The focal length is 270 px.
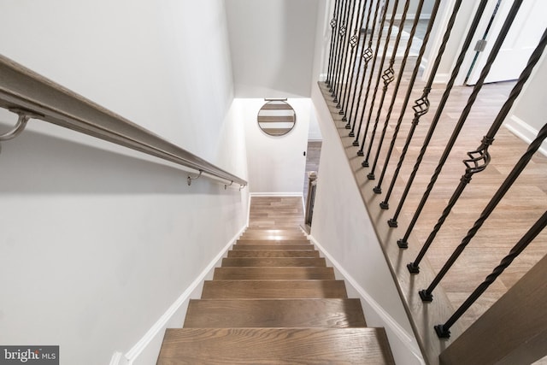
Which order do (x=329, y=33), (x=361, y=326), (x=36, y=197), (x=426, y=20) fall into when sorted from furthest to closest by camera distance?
(x=426, y=20) → (x=329, y=33) → (x=361, y=326) → (x=36, y=197)

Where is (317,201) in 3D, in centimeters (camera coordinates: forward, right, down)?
(329, 53, 23)

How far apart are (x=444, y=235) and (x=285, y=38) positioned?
2794mm

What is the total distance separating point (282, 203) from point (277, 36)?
3.87 metres

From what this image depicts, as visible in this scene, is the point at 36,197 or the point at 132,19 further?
the point at 132,19

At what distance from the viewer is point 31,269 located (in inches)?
22.5

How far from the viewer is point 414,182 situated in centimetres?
152

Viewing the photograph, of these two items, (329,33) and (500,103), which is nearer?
(500,103)

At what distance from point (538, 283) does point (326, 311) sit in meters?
1.18

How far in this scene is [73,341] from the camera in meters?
0.69

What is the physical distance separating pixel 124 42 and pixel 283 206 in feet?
18.0

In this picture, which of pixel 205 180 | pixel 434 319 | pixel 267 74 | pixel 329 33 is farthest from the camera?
pixel 267 74

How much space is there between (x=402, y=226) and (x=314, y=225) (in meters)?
2.37

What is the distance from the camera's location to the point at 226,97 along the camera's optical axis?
3.11m

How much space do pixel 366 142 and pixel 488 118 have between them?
3.41 ft

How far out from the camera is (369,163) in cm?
161

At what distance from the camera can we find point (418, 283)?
101 centimetres

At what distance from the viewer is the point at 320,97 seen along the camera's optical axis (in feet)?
9.39

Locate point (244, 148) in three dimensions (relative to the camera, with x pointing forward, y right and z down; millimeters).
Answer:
(5340, -581, -673)

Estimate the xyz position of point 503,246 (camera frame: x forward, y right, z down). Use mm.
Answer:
(1176, 999, 278)

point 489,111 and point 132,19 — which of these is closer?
point 132,19

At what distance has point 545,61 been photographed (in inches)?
66.1

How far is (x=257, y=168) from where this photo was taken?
6172 millimetres
